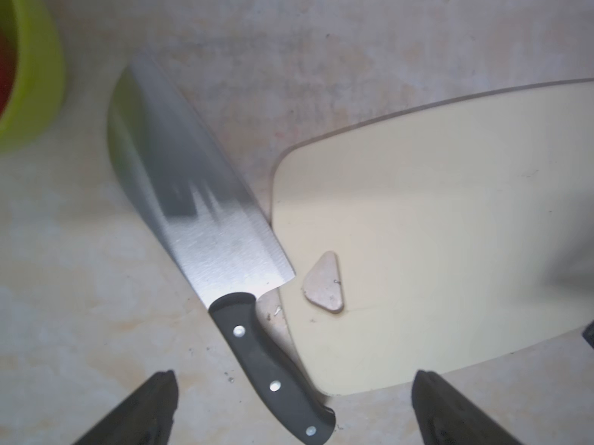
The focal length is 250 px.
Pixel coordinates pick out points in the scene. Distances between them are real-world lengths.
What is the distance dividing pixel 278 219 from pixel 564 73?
0.702 ft

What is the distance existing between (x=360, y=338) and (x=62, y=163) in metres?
0.223

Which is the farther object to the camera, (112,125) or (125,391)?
(125,391)

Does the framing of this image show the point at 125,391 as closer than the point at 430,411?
No

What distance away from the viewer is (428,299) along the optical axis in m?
0.198

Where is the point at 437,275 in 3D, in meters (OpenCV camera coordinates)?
(0.105, 0.038, 0.195)

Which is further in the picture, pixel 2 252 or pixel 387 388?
pixel 387 388

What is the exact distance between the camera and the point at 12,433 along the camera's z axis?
0.164m

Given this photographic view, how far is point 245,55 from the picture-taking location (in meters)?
0.147

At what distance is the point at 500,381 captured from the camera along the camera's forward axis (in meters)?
0.231

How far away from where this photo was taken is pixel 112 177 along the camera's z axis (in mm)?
146

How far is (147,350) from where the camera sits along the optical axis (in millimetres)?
170

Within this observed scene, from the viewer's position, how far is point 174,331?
0.560 feet

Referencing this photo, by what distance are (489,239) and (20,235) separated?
31.1 cm

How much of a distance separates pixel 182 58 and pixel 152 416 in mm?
157

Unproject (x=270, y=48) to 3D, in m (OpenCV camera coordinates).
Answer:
(-0.015, -0.093, 0.149)

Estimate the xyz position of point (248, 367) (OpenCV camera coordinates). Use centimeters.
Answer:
(-3.2, 9.1, 16.5)

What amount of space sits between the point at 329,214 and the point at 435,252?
86 mm

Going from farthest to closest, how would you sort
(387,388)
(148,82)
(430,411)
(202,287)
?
1. (387,388)
2. (202,287)
3. (148,82)
4. (430,411)

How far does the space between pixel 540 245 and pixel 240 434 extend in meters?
0.273

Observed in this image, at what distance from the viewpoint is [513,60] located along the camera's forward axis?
0.575 feet

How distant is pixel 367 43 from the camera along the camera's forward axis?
15.7cm

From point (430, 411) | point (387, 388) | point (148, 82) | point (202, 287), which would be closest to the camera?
point (430, 411)
